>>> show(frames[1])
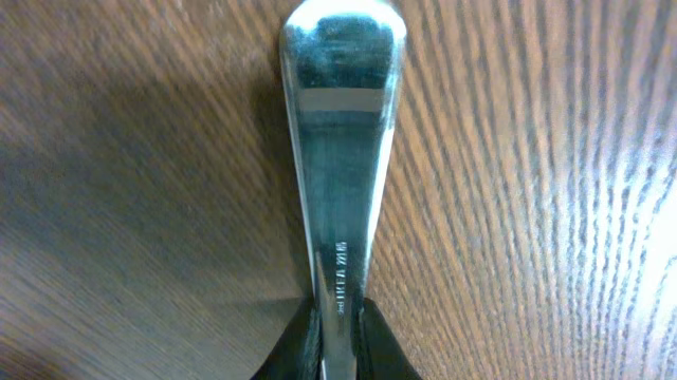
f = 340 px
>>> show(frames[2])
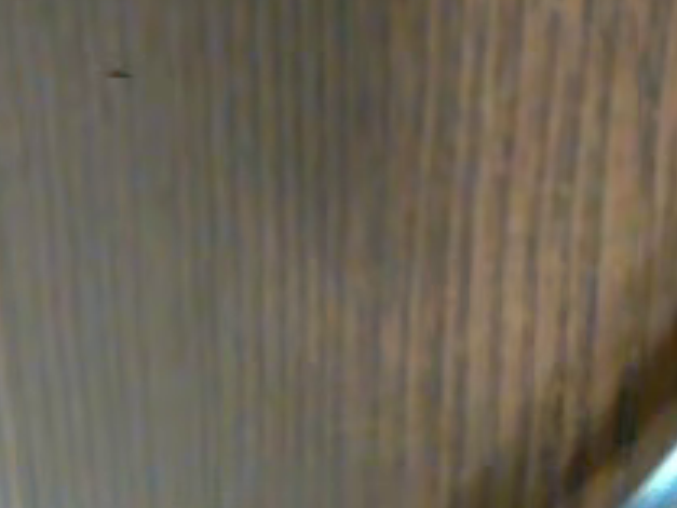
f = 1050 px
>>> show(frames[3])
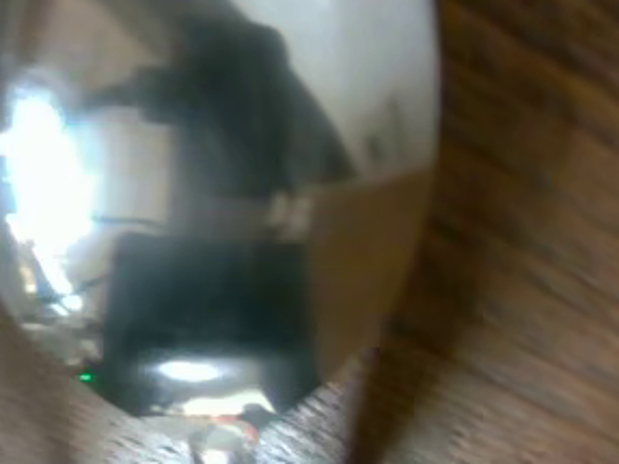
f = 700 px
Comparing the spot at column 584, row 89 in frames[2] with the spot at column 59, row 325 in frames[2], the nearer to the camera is the spot at column 584, row 89 in frames[2].
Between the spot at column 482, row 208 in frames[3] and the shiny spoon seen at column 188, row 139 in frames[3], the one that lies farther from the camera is the spot at column 482, row 208 in frames[3].
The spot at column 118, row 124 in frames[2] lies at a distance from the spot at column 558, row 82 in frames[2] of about 49 millimeters.
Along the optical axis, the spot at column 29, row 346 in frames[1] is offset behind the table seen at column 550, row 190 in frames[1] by 32 millimeters.
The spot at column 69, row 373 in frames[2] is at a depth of 130 millimeters.
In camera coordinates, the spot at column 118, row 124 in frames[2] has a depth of 113 millimeters.
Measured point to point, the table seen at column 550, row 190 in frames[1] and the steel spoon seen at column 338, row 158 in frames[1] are 47 millimeters apart.
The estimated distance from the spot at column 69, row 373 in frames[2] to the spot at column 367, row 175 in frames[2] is 51 millimeters.
